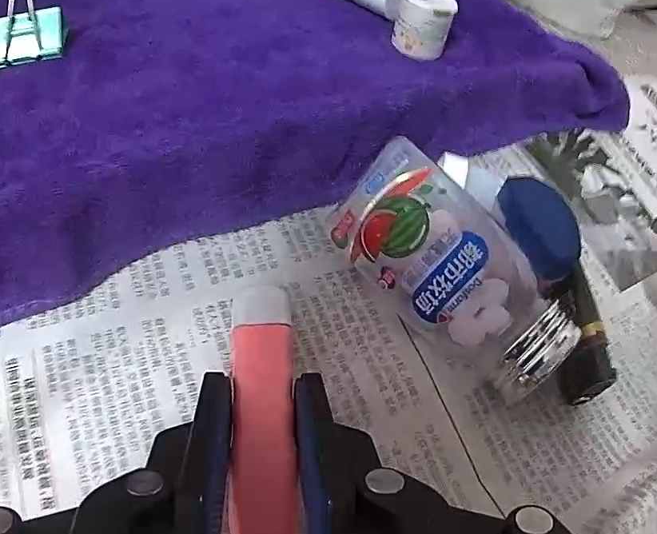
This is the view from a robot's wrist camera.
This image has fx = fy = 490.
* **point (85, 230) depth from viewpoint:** 125 millimeters
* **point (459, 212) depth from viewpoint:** 132 millimeters
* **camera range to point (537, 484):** 126 millimeters
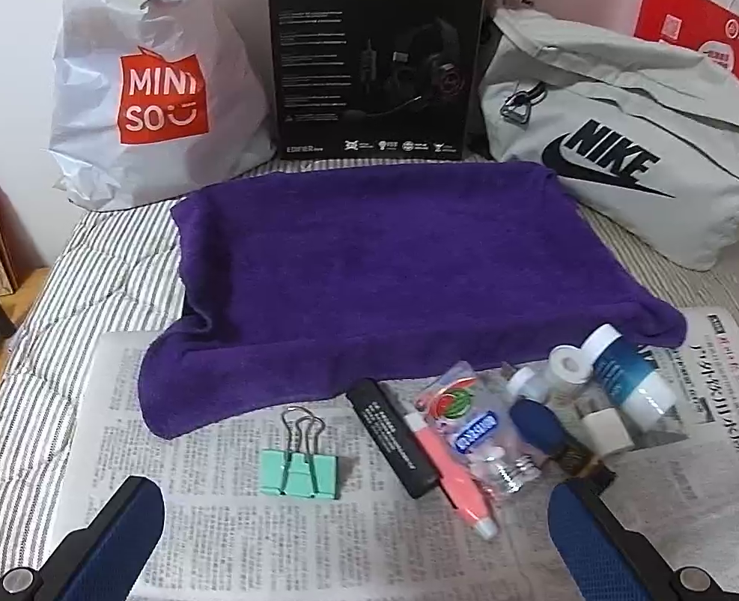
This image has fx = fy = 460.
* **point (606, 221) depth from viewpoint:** 445 millimeters
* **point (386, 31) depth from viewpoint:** 399 millimeters
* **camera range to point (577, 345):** 305 millimeters
